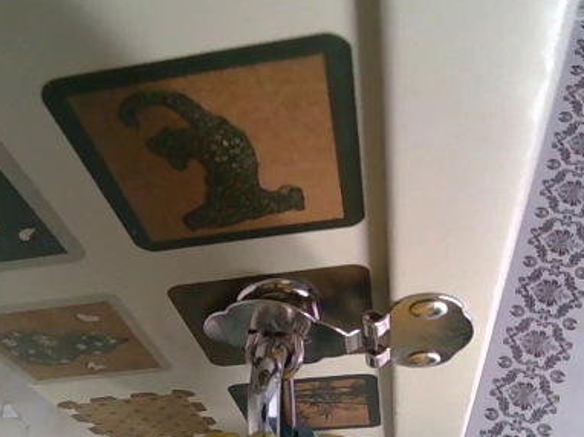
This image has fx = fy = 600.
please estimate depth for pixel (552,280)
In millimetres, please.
690
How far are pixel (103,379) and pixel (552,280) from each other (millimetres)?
665
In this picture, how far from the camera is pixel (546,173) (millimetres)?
723
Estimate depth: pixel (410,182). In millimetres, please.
68
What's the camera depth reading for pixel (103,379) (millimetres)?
115
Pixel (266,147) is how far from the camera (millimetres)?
66
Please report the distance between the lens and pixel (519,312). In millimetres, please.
691
